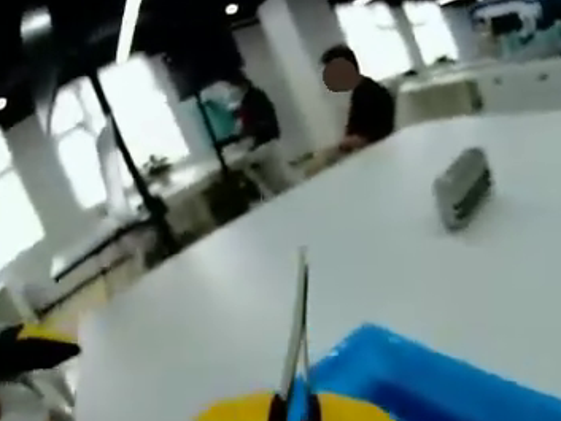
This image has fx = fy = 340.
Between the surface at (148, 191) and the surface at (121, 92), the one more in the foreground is the surface at (148, 191).
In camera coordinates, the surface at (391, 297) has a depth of 31 centimeters.
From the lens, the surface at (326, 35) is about 369 centimeters away.
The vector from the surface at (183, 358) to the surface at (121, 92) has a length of 418 centimeters.
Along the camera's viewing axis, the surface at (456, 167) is 38 centimeters out.
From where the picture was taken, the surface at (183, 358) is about 35 centimeters away.
